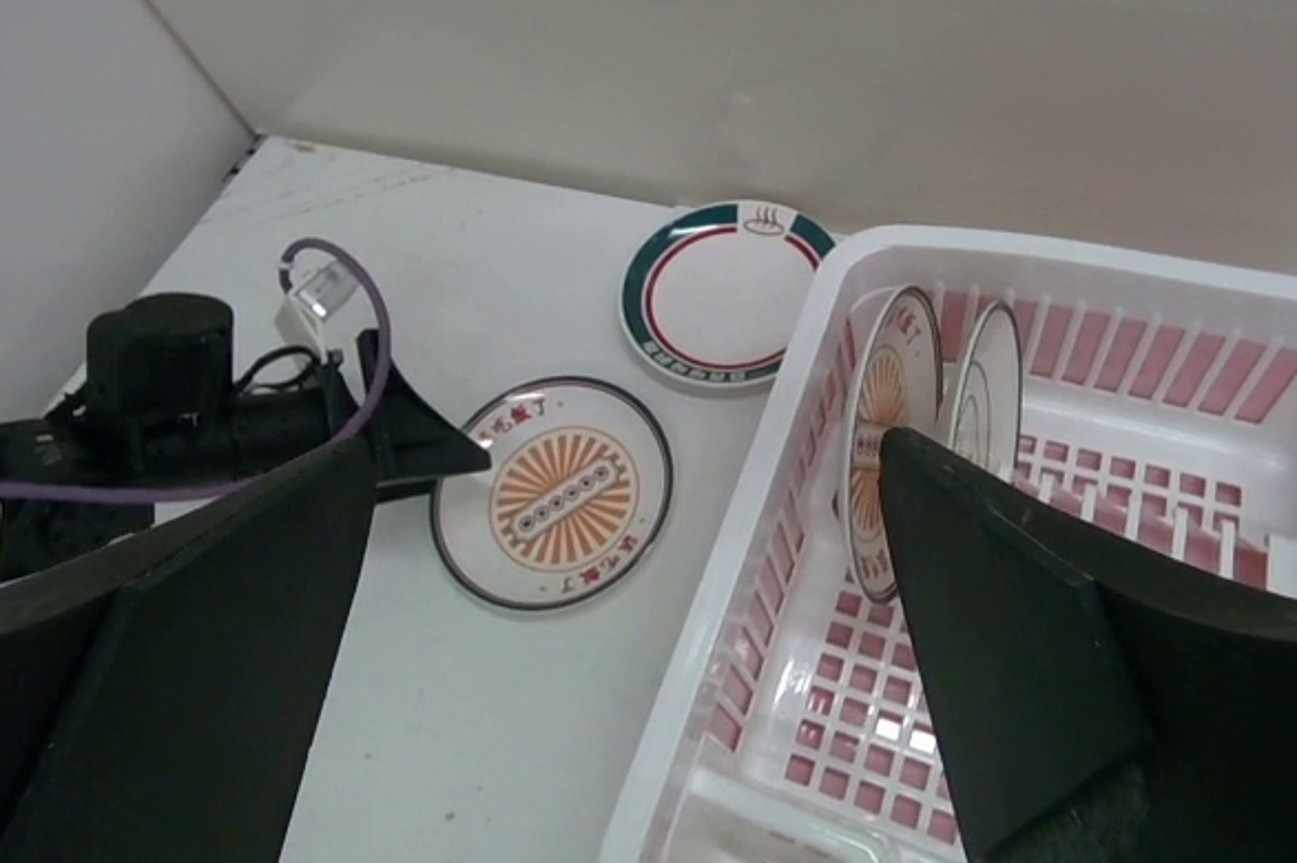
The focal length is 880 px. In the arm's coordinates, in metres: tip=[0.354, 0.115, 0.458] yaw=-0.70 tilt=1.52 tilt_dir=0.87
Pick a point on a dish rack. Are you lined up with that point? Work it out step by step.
Dish rack: at (758, 543)
Spot straight below the gripper: (774, 795)
Error right in the image ≈ 0.004 m
Error up in the image ≈ 0.112 m
Image right, in the arm's axes = (cos(yaw), sin(yaw)) = (cos(-0.70), sin(-0.70)) = (0.765, -0.644)
Image up, in the arm's axes = (-sin(yaw), cos(yaw)) = (0.644, 0.765)
Move = error right * image right + error up * image up = 0.004 * (0.765, -0.644) + 0.112 * (0.644, 0.765) = (0.075, 0.083) m
Goal = tip + move = (0.354, 0.115) + (0.075, 0.083) = (0.429, 0.198) m
Distance to move = sqrt(0.075^2 + 0.083^2) = 0.112 m
Lined up (within 0.02 m)? 0.112 >= 0.02, so no
